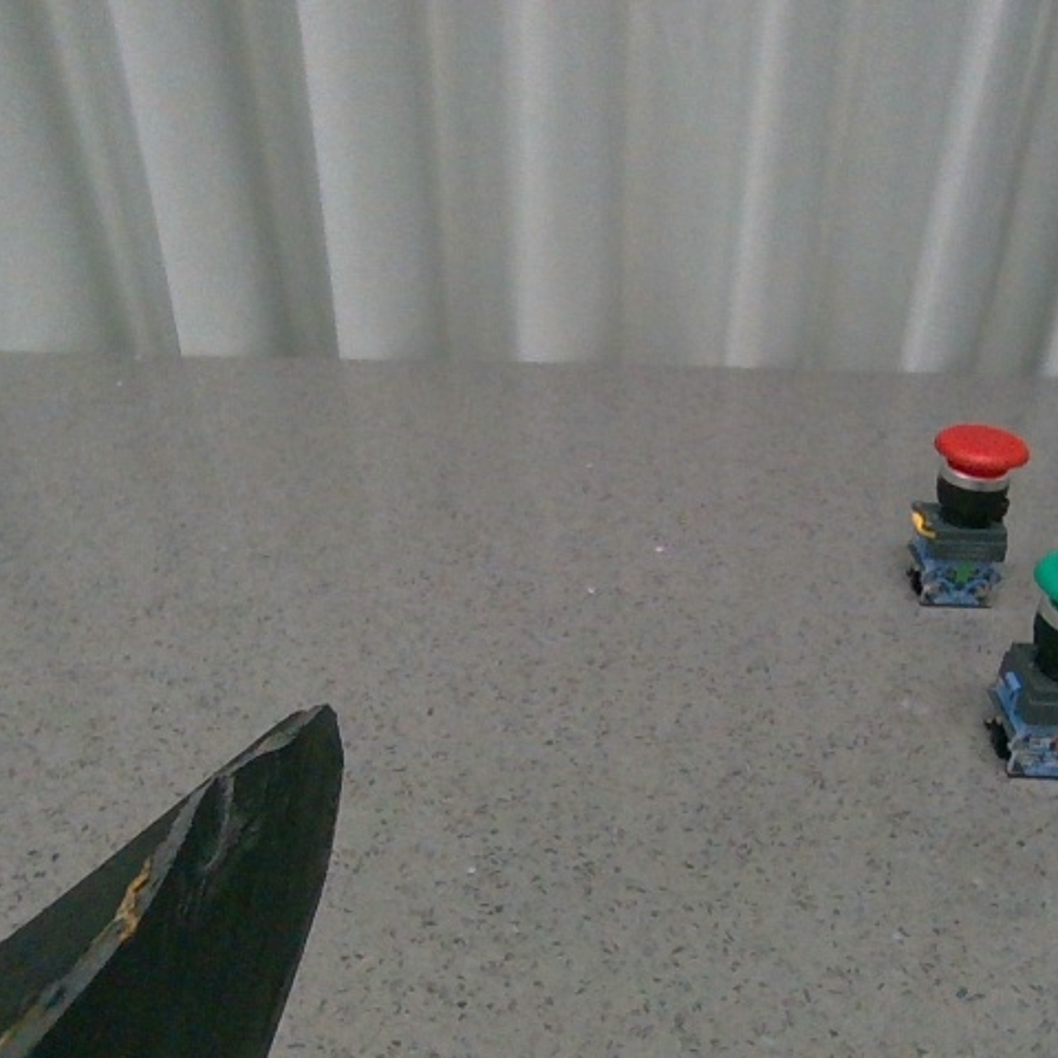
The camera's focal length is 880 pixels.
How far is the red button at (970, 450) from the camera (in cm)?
34.8
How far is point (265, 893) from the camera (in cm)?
8.1
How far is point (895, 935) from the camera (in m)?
0.249
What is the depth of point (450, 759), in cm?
30.8
